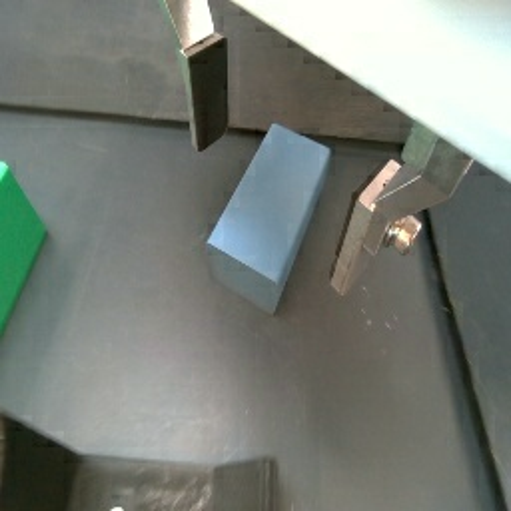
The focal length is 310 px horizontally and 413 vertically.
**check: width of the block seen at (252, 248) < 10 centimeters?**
Yes

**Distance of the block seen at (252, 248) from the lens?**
19.2 centimeters

